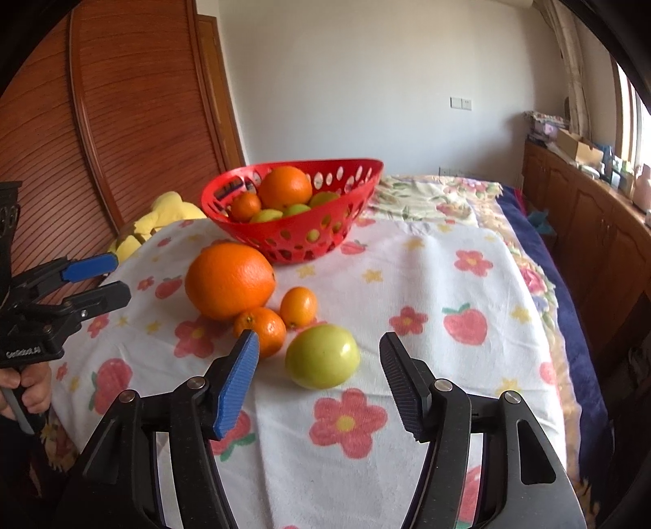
<question>Is a rightward sweep from the image centre the one that risks meeting the yellow plush toy?</question>
<answer>no</answer>
<question>If someone behind the camera can't find the yellow plush toy, should I say check to the right or left of the green fruit seen at 322,357?</question>
<answer>left</answer>
<question>Does the green fruit seen at 322,357 fall short of being as close to the camera as the yellow plush toy?</question>
<answer>no</answer>
<question>Does the green fruit seen at 322,357 fall short of being as far from the camera as the yellow plush toy?</question>
<answer>yes</answer>
